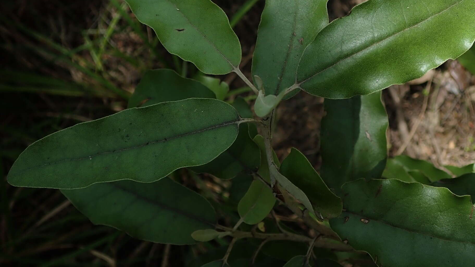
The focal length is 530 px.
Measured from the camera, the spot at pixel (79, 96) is 41.6 cm away.
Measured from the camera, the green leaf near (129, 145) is 17.8 cm away.
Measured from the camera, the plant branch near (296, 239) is 22.9 cm away.
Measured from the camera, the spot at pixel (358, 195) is 19.8 cm away.
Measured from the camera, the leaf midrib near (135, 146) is 17.8 cm away.
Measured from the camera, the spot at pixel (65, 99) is 41.9 cm away.
